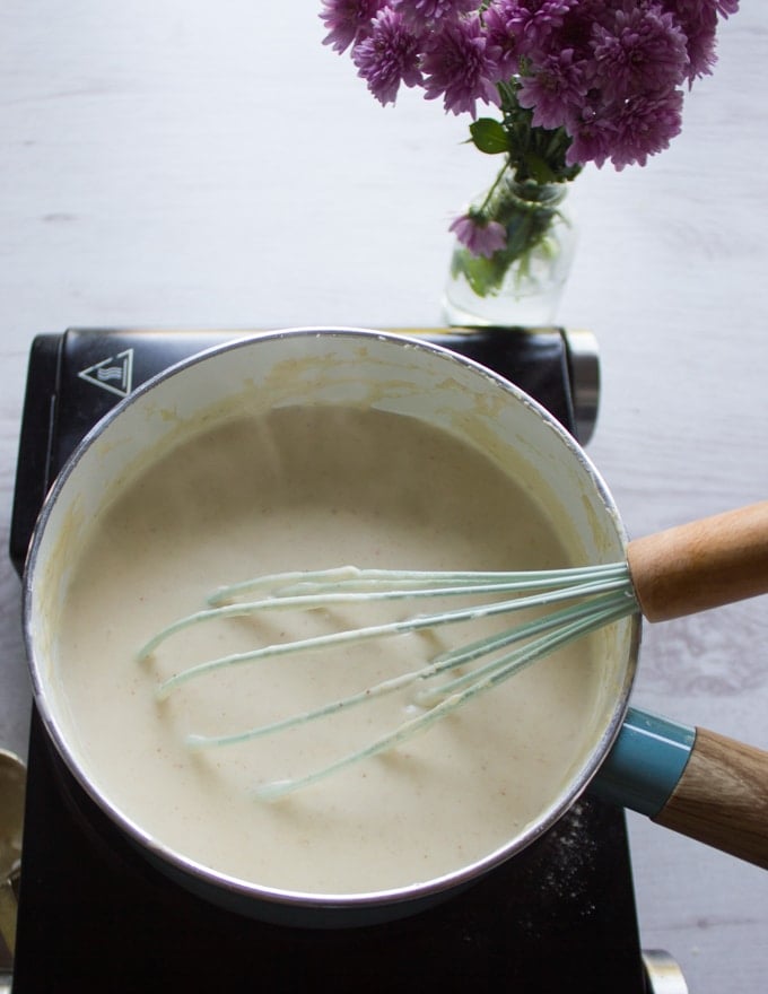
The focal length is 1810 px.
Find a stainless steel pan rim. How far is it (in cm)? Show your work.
Location: (298, 900)
Edge pixels: (312, 331), (325, 923)
Apparent size = √((325 − 312)² + (923 − 331)²) = 592 px
Actual size ≈ 17.2 cm
Depth = focal length × actual size / apparent size = 1810 × 17.2 / 592 = 52.6 cm
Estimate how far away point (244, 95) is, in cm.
74.9
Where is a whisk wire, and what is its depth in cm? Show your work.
Location: (368, 630)
Edge pixels: (138, 654), (629, 583)
Apparent size = √((629 − 138)² + (654 − 583)²) = 496 px
Actual size ≈ 14.7 cm
Depth = focal length × actual size / apparent size = 1810 × 14.7 / 496 = 53.6 cm
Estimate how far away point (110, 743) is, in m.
0.568
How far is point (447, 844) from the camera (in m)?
0.558
